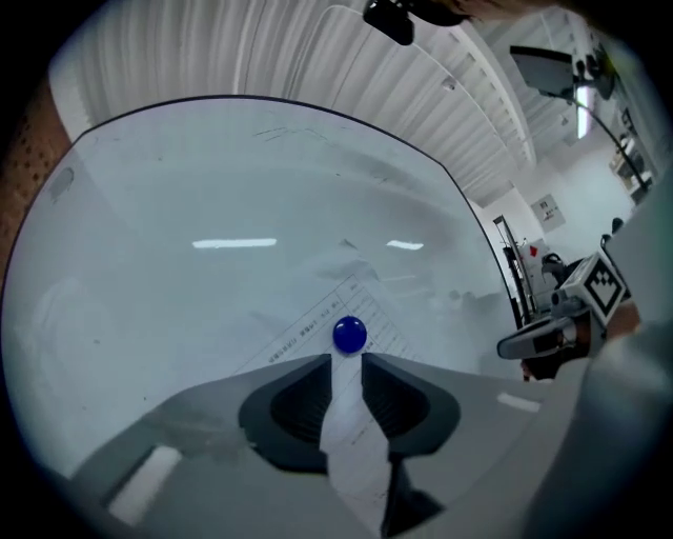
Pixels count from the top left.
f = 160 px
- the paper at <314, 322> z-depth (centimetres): 11.8
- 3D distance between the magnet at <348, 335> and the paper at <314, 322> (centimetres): 2.9
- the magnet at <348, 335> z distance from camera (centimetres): 12.2
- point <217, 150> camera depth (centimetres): 13.1
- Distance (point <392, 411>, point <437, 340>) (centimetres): 13.4
